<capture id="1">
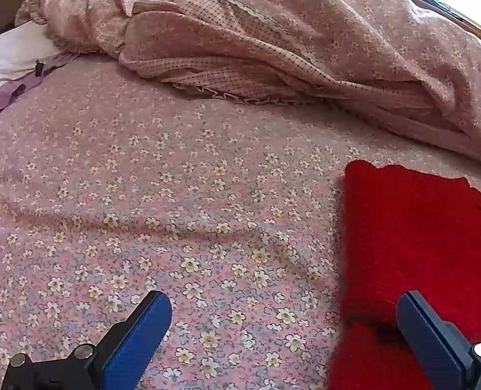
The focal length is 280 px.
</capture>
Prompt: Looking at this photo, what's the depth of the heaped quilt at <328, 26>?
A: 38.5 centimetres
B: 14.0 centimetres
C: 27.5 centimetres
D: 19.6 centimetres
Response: C

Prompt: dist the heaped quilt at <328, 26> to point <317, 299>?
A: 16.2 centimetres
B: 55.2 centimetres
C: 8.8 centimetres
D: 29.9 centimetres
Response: D

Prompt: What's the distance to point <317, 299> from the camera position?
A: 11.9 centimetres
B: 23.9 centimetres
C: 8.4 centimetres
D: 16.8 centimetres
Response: D

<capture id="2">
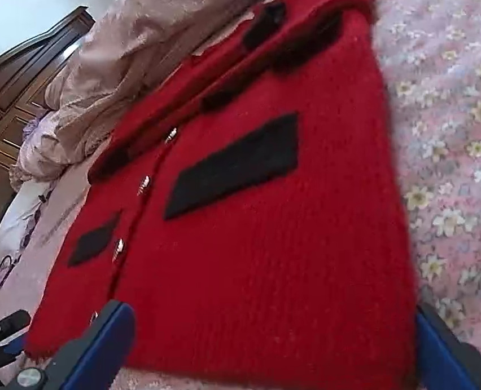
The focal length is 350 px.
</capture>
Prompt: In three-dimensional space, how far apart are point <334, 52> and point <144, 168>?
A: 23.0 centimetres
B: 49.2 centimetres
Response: A

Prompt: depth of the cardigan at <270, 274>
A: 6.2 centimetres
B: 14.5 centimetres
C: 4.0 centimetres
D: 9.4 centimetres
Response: B

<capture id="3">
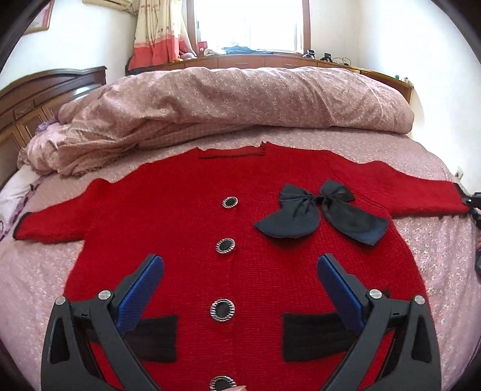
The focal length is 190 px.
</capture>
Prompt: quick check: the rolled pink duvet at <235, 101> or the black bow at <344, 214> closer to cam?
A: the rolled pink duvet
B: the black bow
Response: B

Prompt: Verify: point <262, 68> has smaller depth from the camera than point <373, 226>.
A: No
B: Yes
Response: A

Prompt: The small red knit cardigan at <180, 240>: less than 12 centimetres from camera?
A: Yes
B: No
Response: B

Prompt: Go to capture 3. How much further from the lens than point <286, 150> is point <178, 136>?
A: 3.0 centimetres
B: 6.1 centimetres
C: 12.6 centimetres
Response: B

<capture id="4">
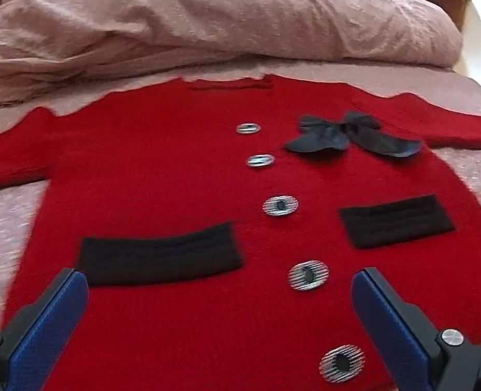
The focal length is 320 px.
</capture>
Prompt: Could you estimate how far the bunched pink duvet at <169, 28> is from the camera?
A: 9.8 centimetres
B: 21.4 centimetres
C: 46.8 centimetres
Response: C

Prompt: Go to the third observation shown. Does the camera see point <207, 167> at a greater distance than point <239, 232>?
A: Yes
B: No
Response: A

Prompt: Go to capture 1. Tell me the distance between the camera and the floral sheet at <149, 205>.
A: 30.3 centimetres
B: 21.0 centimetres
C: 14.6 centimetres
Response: B

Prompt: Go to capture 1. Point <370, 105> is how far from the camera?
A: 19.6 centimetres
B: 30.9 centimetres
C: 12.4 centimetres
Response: B

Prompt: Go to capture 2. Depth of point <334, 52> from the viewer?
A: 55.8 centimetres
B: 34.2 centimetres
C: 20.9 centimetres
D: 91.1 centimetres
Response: C

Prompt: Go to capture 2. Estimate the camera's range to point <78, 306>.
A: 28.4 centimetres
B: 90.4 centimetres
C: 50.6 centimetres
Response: A

